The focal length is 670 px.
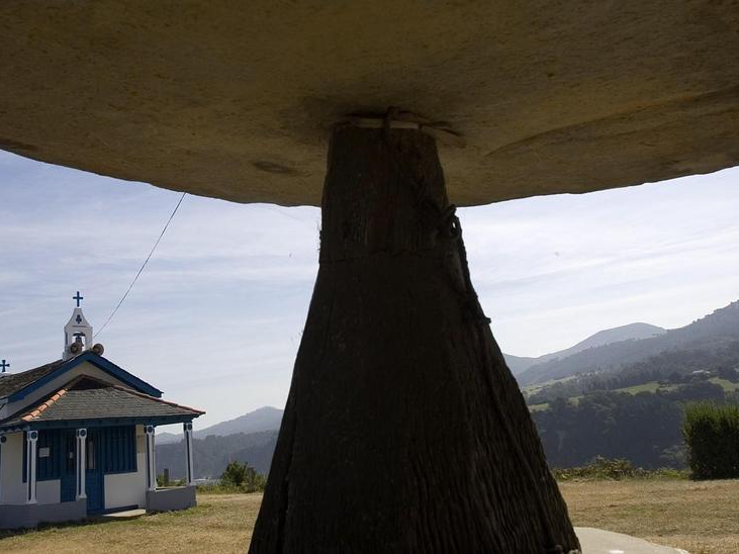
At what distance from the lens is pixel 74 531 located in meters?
13.4

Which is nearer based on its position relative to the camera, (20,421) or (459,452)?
(459,452)

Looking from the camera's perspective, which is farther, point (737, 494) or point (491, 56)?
point (737, 494)

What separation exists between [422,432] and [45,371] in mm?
19146

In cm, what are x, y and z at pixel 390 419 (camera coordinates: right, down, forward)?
(8, 58, 275)

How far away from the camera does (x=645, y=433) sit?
2952 inches

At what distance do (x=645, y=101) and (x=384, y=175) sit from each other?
1.45m

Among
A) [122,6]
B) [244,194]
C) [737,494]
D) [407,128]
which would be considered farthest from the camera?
[737,494]

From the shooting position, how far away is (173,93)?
310cm

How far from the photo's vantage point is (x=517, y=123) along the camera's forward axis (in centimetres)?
383

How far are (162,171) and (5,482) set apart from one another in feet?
48.7

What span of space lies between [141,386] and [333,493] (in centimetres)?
1817

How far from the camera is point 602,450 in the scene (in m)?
73.6

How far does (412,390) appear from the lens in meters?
2.81

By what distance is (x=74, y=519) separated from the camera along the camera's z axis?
1512 centimetres

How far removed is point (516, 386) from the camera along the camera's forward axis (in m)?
3.22

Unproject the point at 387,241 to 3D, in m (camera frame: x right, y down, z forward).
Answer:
(0.08, -0.17, 3.14)

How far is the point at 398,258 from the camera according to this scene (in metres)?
3.10

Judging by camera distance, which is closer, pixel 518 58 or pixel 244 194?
pixel 518 58

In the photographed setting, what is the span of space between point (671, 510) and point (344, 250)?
1024 cm

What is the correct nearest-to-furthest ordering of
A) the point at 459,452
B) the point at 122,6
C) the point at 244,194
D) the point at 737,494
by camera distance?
the point at 122,6, the point at 459,452, the point at 244,194, the point at 737,494

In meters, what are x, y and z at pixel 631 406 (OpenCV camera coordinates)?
(29.96, 15.02, 80.31)

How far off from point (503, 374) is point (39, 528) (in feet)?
47.5
